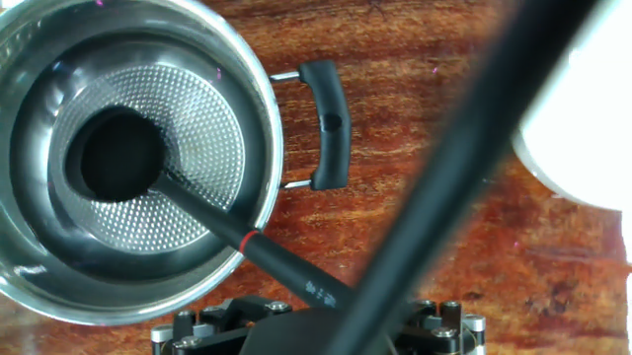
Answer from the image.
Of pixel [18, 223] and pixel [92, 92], pixel [18, 223] is higher.
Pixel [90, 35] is 4 cm above the table.
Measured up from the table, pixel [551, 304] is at 0 cm.
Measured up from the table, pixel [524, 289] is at 0 cm.
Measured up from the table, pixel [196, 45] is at 4 cm.
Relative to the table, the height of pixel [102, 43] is 3 cm.
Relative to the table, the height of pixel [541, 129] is 7 cm.
